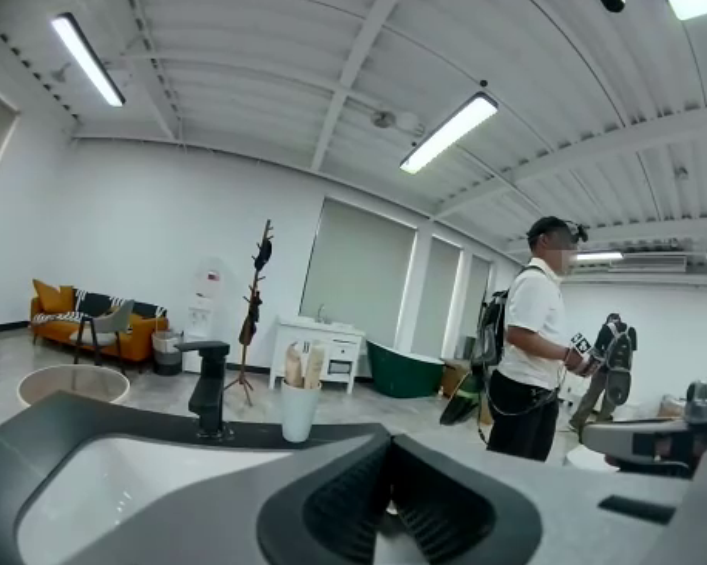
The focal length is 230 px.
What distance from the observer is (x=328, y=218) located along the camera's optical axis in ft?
10.74

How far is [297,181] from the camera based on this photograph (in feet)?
10.25

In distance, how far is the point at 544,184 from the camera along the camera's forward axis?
2106 millimetres

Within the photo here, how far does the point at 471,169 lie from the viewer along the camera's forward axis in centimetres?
243.2

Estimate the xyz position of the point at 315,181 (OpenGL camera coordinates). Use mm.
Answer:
(-537, 1399, -3212)

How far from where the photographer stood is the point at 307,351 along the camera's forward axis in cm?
247.4

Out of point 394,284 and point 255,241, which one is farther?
point 394,284

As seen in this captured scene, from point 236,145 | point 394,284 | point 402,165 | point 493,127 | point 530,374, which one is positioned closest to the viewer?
point 530,374

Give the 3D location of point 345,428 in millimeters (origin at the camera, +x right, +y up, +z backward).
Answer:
(-30, -349, -496)

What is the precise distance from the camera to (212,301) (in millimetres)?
2415

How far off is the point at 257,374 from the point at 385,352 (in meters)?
1.63

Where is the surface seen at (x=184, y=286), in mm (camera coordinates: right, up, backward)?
(-2029, 17, -2585)

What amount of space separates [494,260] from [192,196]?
16.436 feet

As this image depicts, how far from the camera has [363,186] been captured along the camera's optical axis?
3.15m

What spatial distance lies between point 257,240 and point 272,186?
0.74 m

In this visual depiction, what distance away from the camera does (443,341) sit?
379.9 centimetres

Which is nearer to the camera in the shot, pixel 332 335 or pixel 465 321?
pixel 332 335

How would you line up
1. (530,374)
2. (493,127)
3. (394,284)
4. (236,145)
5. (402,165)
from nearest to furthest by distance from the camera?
(530,374) < (493,127) < (402,165) < (236,145) < (394,284)

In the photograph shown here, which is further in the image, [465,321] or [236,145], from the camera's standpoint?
[465,321]

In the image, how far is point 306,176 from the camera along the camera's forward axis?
3171mm

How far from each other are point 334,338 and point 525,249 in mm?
3625

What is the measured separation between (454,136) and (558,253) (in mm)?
1285

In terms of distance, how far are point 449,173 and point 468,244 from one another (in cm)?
179.0
